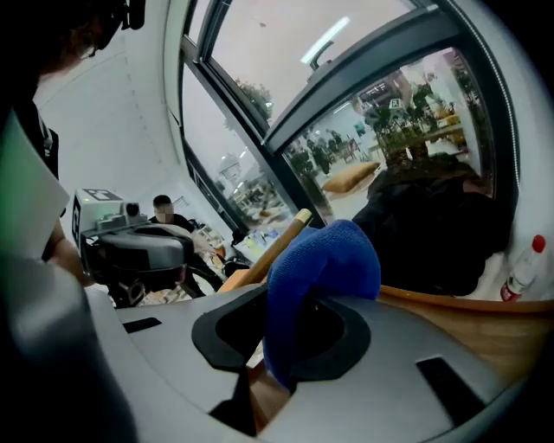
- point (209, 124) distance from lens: 90.7 cm
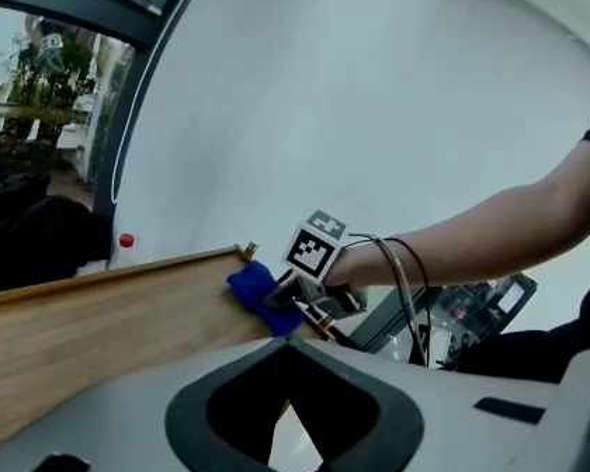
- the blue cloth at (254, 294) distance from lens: 36.7 cm
